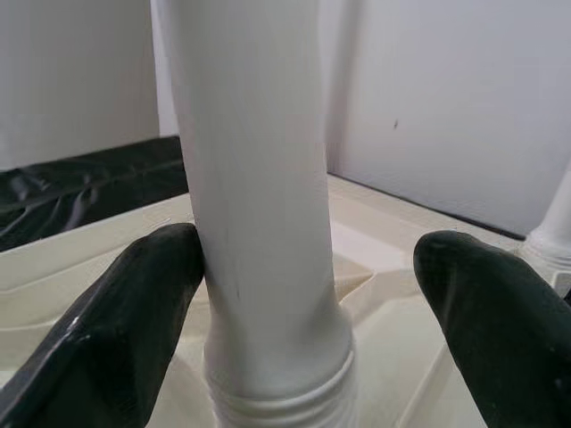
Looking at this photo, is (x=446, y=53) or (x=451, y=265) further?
(x=446, y=53)

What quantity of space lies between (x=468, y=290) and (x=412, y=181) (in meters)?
0.42

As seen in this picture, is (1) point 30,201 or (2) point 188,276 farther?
(1) point 30,201

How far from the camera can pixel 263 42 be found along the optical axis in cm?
7.1

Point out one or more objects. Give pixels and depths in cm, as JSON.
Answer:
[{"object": "leg", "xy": [260, 197], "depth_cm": 7.8}]

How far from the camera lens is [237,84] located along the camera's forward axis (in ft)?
0.23

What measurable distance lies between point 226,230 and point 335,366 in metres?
0.04

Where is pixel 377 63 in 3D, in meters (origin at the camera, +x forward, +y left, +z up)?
(0.472, -0.124, 0.191)

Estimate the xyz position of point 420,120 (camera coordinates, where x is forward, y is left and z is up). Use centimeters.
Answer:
(45.3, -17.3, 11.1)

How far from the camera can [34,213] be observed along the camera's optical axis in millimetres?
374

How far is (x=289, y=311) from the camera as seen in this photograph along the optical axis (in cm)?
8.5

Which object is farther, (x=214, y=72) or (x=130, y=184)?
(x=130, y=184)

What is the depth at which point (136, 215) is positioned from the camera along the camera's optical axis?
1.101ft

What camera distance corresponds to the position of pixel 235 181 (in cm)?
7.7

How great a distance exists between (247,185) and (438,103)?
0.43m

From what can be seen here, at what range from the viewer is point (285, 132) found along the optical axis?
3.00 inches

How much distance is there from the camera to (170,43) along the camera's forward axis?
0.240 ft

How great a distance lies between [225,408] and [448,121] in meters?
0.43
